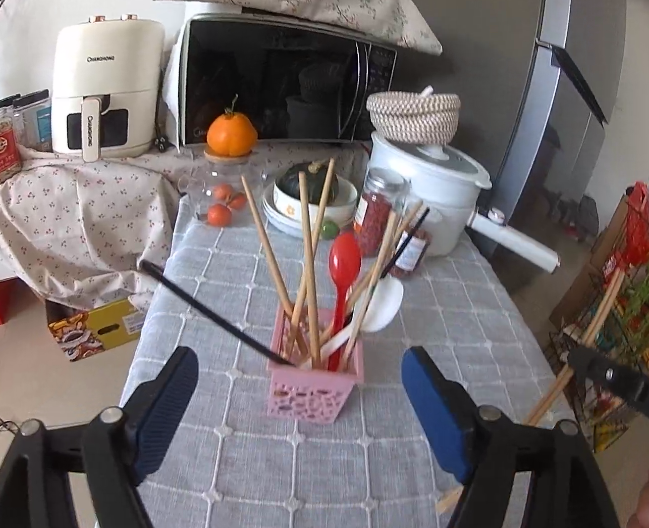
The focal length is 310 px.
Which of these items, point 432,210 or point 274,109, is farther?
point 274,109

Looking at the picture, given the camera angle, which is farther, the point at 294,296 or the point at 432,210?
the point at 432,210

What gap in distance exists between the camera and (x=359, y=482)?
241 millimetres

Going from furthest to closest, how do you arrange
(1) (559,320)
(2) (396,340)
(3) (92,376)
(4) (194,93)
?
(1) (559,320) → (3) (92,376) → (4) (194,93) → (2) (396,340)

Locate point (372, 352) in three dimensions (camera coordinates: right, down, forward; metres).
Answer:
(0.062, 0.110, 0.376)

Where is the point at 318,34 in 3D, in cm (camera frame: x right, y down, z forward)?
(-0.2, -43.4, 47.2)

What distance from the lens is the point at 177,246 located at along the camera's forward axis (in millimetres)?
481

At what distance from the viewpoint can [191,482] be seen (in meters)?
0.206

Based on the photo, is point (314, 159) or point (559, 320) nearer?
point (314, 159)

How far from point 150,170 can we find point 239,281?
0.983 feet

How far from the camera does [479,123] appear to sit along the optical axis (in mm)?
623

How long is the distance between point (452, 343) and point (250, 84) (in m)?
0.546

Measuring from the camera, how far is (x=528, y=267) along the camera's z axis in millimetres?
1023

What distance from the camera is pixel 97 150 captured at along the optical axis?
15.74 inches

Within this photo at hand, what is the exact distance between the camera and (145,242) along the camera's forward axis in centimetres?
56.0

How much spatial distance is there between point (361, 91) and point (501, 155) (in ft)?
1.142

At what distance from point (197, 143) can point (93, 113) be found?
0.206 meters

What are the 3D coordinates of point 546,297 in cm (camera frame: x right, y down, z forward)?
(100.4, 14.2, 113.1)

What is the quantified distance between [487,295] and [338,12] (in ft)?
1.939

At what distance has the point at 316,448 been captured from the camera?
0.263 m

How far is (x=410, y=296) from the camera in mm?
472

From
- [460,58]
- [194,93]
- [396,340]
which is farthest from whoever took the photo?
[460,58]

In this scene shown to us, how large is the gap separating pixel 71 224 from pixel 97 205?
68 mm
